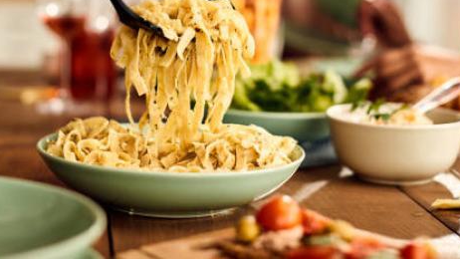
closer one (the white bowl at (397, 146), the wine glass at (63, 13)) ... The white bowl
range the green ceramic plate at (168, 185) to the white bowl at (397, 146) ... 0.29 metres
